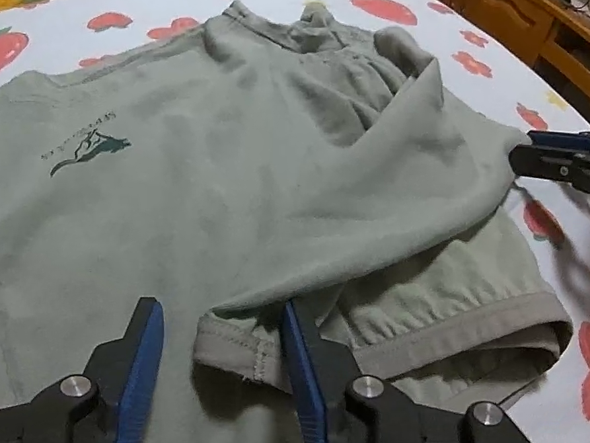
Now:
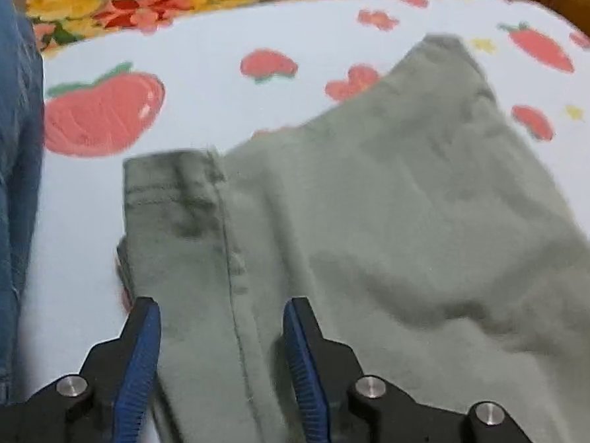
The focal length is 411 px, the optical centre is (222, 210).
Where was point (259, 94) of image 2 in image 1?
[97, 39]
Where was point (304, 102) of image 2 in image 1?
[128, 41]
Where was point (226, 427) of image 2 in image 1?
out of view
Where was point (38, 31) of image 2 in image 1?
out of view
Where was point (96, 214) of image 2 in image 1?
out of view
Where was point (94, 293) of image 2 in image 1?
out of view
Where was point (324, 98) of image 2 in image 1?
[145, 38]
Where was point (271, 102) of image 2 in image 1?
[102, 42]
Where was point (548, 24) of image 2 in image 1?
out of view
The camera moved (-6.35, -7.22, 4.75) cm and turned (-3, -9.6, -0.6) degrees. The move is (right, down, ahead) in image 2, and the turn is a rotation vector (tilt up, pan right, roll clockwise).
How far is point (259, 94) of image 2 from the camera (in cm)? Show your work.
Same point in image 1: (97, 39)
Lens distortion: too large to triangulate
Depth by eye ~ 21.8 cm
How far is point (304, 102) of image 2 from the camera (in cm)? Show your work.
Same point in image 1: (128, 41)
Lens distortion: too large to triangulate
Depth by eye ~ 21.2 cm
